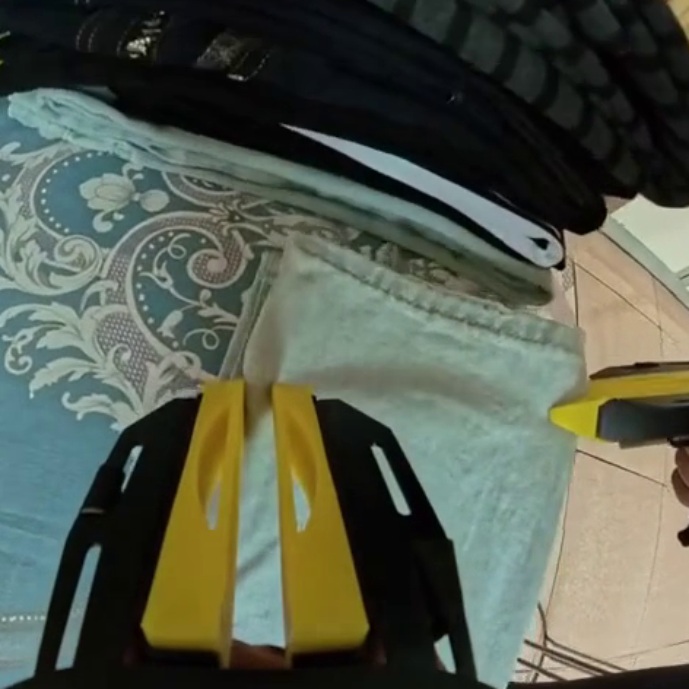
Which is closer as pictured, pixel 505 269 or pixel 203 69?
pixel 203 69

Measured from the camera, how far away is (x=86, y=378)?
31.8cm

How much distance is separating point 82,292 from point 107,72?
19.9 centimetres

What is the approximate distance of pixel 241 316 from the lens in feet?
1.285

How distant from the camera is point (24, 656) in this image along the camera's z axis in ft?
0.756

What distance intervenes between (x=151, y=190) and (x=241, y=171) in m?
0.095

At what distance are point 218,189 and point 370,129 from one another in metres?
0.177

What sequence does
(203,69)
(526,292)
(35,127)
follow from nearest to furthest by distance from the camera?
(203,69), (35,127), (526,292)

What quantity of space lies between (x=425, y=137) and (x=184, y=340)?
0.279 m

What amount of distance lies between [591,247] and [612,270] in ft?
0.794

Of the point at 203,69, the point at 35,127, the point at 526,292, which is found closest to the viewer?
the point at 203,69

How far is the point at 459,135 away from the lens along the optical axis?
31.9 cm

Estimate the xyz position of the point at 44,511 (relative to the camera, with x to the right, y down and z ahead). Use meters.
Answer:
(-0.262, 0.145, 0.276)

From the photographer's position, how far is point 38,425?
11.39 inches

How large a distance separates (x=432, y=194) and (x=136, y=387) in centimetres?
33.1

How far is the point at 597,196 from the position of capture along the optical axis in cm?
36.4

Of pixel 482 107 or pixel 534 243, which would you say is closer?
pixel 482 107

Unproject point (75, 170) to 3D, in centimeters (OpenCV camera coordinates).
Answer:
(-26.4, -19.0, 34.3)

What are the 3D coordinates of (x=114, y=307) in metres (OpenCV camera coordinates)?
(-0.210, -0.039, 0.341)

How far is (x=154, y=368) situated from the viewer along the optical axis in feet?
1.140

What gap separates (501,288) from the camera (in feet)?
1.586

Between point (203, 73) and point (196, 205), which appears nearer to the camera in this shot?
point (203, 73)

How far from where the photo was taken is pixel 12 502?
0.865ft
